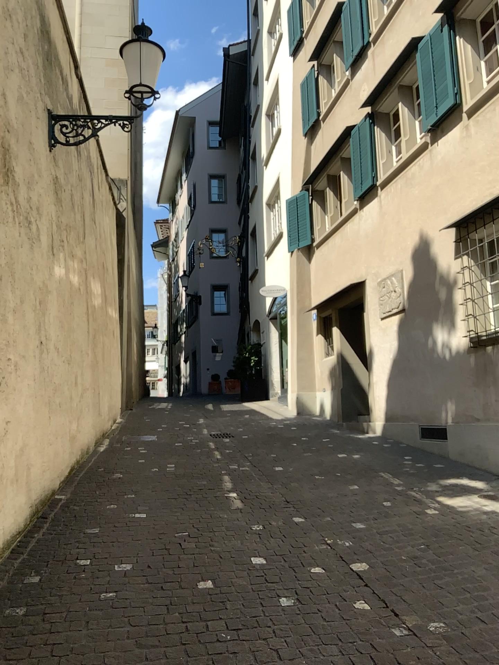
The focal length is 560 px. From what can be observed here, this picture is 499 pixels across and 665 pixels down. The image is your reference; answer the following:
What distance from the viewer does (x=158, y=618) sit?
9.57ft

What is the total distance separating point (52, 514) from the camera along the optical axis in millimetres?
4477

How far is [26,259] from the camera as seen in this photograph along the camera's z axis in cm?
439

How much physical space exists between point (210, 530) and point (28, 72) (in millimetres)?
4099

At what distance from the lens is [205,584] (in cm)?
332

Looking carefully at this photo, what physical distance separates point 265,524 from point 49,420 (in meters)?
1.99

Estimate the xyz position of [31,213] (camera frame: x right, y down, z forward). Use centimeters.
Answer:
(-178, -95, 452)

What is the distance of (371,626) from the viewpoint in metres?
2.89

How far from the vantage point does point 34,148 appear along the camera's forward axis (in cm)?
469

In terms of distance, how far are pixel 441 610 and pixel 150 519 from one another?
7.65ft

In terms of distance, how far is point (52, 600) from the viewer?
3.10m

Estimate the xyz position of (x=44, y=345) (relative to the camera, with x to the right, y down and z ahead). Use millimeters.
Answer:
(-1743, 126, 4703)

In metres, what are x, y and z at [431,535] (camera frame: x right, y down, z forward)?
(1.35, 1.53, 4.16)

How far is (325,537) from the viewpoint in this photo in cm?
414

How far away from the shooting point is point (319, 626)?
2.88 metres
